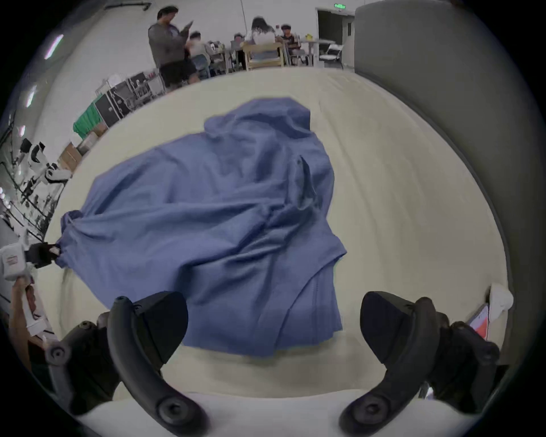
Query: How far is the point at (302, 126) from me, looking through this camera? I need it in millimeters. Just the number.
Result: 239
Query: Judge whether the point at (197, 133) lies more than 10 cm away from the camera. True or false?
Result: True.
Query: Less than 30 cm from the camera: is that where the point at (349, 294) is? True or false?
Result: True.
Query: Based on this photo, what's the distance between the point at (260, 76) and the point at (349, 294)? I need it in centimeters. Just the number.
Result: 70.6
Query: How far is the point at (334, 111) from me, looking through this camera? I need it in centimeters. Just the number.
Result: 27.2
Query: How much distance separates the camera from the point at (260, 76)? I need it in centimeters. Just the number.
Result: 46.0
